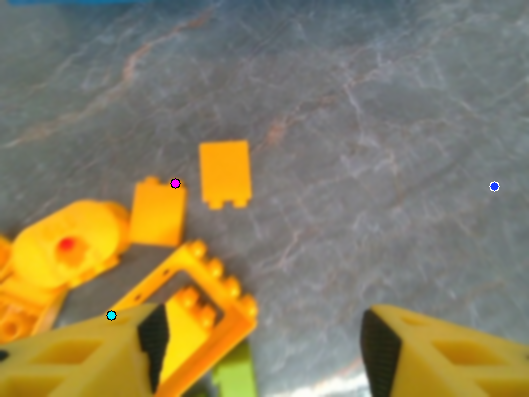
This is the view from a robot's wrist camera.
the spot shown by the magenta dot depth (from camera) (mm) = 212
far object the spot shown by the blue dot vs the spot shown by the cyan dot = spot shown by the blue dot
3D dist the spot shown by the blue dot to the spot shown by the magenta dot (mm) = 227
